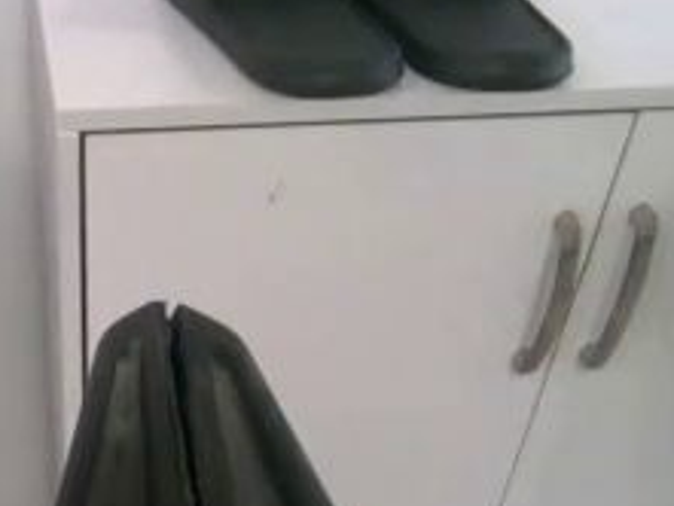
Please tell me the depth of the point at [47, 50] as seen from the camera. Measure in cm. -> About 41.8 cm.
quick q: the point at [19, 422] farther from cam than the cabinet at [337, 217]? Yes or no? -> Yes.
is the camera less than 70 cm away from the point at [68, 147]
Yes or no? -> Yes.
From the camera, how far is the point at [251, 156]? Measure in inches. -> About 15.7 in.
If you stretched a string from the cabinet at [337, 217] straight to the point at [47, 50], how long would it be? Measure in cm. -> About 14.1 cm.
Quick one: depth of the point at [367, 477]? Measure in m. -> About 0.516 m.
